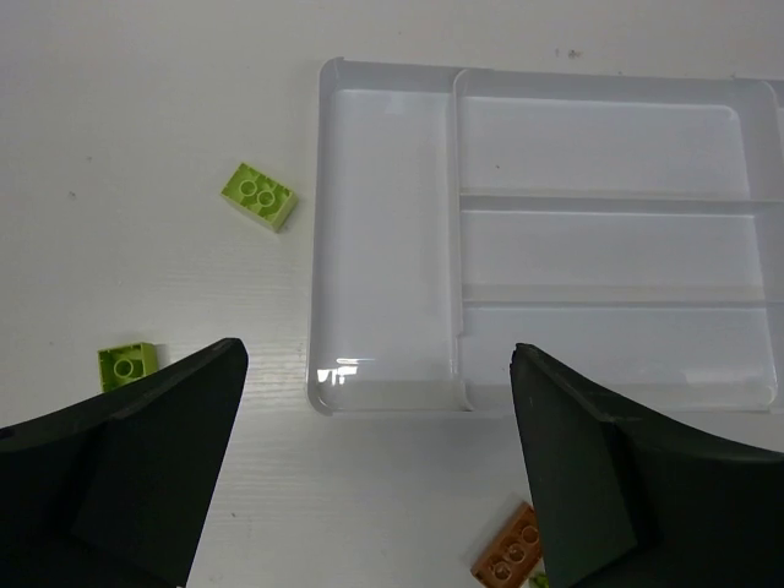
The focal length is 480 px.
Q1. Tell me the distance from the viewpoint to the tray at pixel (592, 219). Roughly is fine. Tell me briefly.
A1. 39cm from the camera.

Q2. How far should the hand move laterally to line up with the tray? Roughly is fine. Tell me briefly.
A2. About 17cm to the right.

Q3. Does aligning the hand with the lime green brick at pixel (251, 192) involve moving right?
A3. no

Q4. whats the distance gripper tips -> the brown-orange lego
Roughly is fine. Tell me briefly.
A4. Close to 27cm.

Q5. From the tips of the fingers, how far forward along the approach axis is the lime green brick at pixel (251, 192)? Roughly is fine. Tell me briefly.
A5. 22cm from the fingertips.

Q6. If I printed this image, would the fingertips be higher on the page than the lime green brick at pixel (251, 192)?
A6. No.

